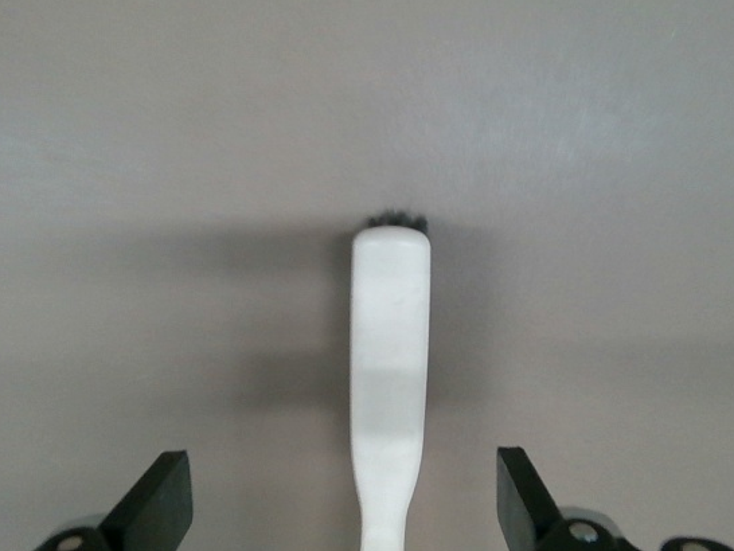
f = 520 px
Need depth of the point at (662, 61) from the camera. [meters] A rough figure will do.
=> Around 0.27 meters
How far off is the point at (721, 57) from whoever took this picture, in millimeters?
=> Around 264 millimeters
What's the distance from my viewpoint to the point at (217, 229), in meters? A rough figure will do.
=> Around 0.31 meters
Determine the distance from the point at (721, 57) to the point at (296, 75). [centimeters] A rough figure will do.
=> Around 23 centimeters
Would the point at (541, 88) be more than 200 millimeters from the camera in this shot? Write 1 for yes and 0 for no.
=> 1
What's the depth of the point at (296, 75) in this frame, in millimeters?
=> Around 287 millimeters
